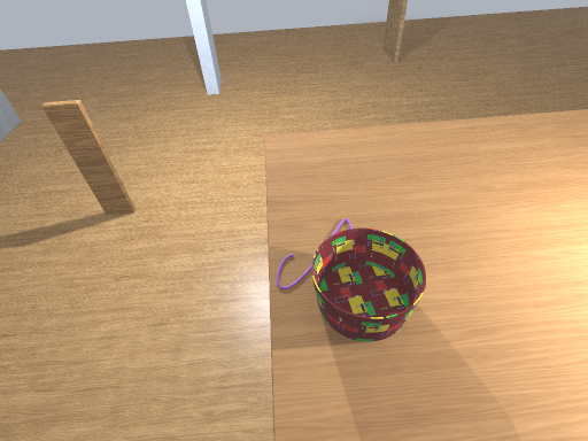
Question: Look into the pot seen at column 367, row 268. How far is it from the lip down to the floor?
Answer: 84 mm.

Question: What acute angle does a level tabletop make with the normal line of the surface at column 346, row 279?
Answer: 90°.

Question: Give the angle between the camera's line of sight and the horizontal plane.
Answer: 44°.

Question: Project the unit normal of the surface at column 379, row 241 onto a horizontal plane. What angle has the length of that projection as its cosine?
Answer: 6°.

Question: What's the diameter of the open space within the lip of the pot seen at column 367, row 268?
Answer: 168 mm.

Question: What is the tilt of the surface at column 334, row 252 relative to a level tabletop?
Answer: 83°.

